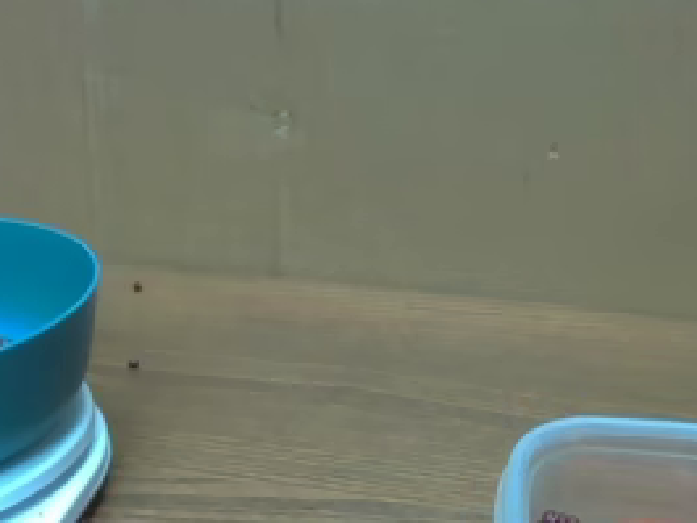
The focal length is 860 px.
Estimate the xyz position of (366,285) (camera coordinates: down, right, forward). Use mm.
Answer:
(18, 15, 636)

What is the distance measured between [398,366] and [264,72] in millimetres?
226

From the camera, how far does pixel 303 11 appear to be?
22.83 inches

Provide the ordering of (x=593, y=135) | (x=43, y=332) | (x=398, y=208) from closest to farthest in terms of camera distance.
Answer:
1. (x=43, y=332)
2. (x=593, y=135)
3. (x=398, y=208)

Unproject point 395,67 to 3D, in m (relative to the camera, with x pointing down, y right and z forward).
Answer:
(-0.129, 0.033, 0.579)

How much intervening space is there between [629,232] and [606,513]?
0.946 feet

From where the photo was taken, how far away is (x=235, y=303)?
60.4 centimetres

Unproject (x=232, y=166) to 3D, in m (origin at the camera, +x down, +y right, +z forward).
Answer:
(-0.067, -0.081, 0.627)

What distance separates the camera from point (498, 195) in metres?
0.593

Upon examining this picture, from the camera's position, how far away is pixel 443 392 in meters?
0.495

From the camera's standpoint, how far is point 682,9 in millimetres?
528

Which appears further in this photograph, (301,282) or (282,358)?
(301,282)

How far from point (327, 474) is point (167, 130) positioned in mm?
311

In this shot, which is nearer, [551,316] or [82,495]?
[82,495]

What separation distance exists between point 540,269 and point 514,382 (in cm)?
12.5

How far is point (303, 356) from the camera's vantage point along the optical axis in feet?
1.753

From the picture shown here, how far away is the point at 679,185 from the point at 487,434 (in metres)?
0.235

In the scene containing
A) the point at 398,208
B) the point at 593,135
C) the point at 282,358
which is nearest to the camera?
the point at 282,358

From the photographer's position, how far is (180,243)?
2.152 feet

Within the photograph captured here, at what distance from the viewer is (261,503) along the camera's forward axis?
0.399 metres

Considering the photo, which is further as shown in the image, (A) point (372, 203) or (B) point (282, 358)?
(A) point (372, 203)

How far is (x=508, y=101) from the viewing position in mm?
570

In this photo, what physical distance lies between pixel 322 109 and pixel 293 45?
0.046 m
